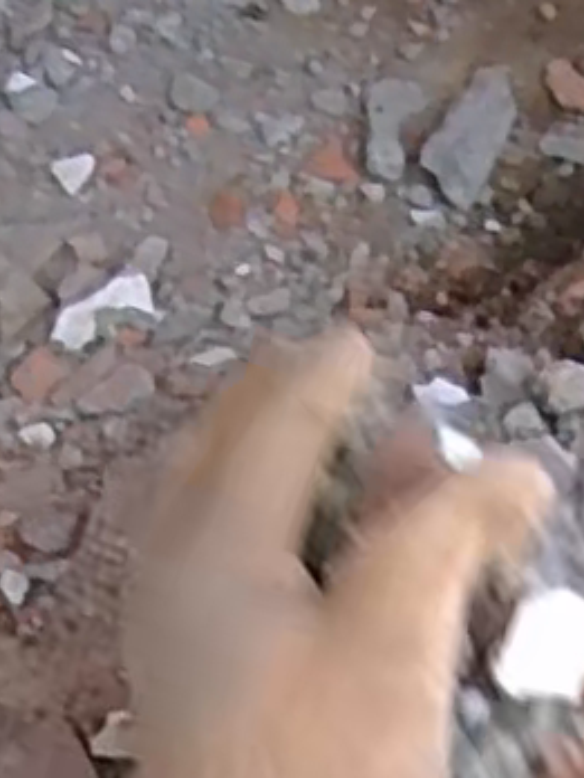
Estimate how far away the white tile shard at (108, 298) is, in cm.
68.9
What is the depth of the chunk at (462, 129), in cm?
75.2
